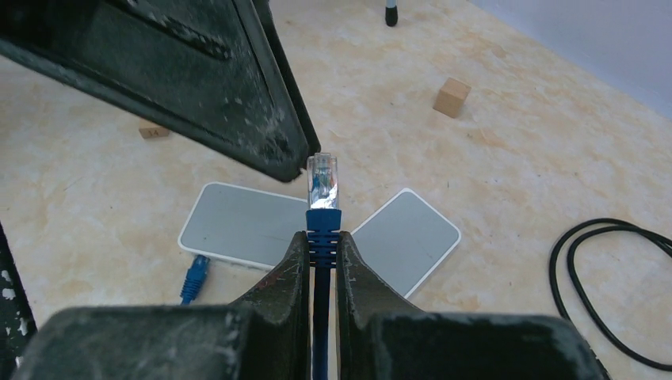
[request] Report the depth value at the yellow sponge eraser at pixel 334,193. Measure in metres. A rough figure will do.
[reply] Not visible
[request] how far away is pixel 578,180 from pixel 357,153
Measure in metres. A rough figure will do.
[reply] 0.25
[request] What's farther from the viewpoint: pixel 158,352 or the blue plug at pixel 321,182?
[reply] blue plug at pixel 321,182
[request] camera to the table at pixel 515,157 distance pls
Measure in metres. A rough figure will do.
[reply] 0.39
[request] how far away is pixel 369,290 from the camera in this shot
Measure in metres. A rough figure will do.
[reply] 0.09
